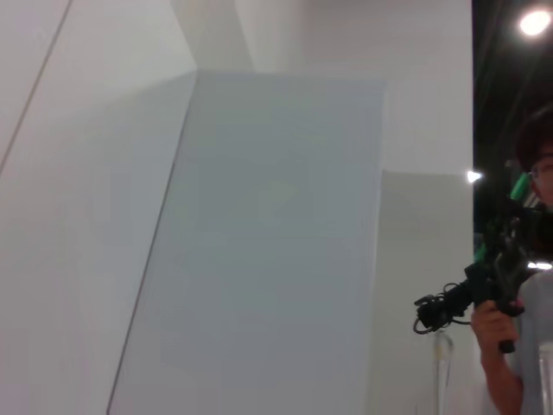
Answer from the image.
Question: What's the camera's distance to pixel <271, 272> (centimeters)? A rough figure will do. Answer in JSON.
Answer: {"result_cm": 91}

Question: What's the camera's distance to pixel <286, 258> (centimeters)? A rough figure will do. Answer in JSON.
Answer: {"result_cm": 92}

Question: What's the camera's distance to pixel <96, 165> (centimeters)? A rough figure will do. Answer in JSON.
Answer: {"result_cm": 74}

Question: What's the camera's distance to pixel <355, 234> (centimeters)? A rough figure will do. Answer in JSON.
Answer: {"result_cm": 92}

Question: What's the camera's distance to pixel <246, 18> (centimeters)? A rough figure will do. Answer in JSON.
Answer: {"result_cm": 145}

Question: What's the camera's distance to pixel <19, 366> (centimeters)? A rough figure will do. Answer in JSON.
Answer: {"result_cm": 61}

